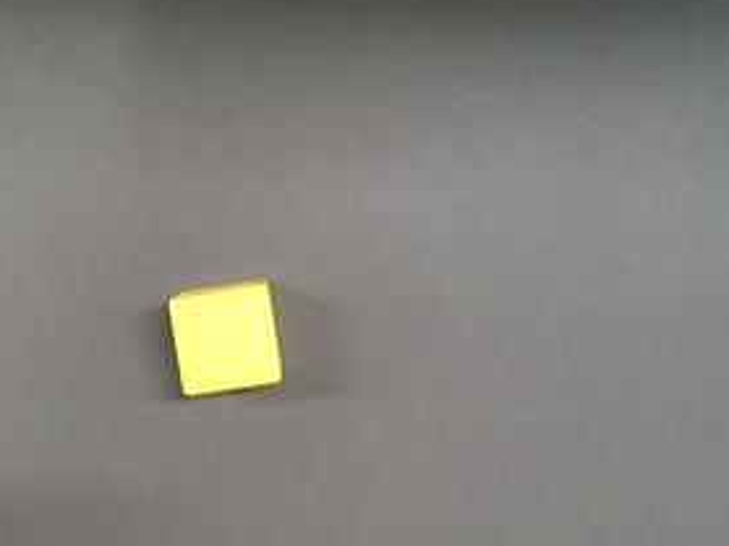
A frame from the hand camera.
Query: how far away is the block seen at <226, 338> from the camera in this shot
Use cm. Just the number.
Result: 49.8
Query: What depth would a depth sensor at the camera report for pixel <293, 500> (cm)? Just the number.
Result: 55.7
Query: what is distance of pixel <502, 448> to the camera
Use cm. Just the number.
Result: 56.7
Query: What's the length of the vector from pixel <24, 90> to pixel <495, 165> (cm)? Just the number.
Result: 25.6
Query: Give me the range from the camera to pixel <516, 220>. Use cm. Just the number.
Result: 56.3
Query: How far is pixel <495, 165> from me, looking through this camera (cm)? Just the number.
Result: 56.1
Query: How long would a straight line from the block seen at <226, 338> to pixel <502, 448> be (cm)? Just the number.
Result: 17.2
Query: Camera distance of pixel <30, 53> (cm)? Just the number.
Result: 53.5
